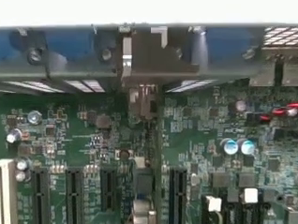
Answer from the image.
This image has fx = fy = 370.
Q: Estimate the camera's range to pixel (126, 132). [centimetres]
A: roughly 21.7 centimetres
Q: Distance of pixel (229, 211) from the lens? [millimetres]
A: roughly 218 millimetres
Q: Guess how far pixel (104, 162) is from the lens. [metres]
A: roughly 0.216 metres
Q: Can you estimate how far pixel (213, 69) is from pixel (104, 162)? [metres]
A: roughly 0.121 metres
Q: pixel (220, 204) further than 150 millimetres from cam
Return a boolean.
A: true
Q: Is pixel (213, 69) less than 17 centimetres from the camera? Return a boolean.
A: true
